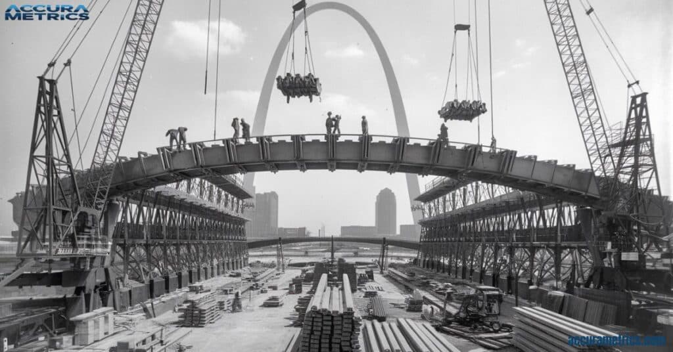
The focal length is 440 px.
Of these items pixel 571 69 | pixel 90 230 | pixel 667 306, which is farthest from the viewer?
pixel 571 69

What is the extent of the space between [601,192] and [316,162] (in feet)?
53.7

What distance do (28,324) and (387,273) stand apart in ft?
149

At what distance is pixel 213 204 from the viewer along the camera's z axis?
4628 centimetres

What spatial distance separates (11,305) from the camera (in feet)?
67.9

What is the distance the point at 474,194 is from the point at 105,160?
37090 millimetres

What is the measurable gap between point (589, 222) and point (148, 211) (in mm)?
32094

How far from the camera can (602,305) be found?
2069cm

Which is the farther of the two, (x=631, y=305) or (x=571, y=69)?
(x=571, y=69)

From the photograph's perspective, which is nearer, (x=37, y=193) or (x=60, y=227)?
(x=60, y=227)

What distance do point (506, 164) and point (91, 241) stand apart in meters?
22.1

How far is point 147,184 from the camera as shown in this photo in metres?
23.9

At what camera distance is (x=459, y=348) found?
17.8 m

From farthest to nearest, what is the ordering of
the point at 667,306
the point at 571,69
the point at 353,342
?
the point at 571,69, the point at 667,306, the point at 353,342

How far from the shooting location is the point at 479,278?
41.4 m

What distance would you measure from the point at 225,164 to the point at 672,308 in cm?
2143

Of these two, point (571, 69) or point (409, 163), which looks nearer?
point (409, 163)

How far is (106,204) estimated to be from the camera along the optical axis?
25.7 meters

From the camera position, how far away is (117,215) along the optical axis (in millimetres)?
26875

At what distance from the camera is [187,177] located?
22.8m

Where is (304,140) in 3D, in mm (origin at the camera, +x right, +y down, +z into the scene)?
(-1532, -1722, 20969)

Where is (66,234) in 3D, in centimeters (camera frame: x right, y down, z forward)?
(-1390, 303, 2248)

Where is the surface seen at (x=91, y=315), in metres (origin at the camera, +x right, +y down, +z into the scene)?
(-10.02, 5.70, 17.81)
